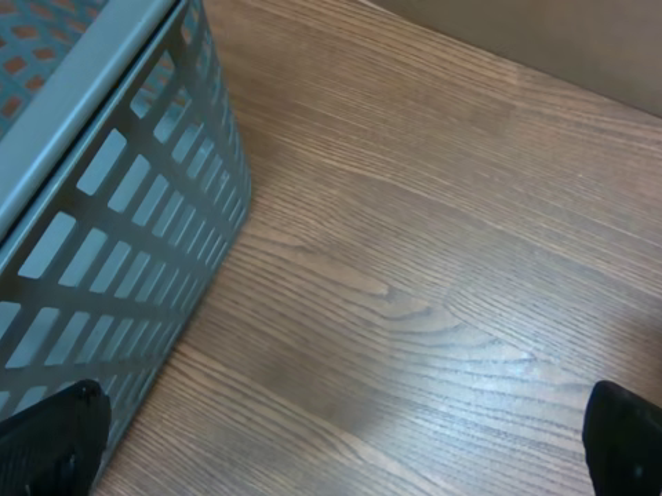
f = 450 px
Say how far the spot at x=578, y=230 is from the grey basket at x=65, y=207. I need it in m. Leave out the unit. 0.388
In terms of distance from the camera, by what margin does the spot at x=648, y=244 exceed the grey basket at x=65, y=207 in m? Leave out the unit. 0.229
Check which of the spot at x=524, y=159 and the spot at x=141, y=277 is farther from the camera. spot at x=524, y=159
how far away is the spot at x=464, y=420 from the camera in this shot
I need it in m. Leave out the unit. 0.355
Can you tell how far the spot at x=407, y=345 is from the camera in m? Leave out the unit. 0.373
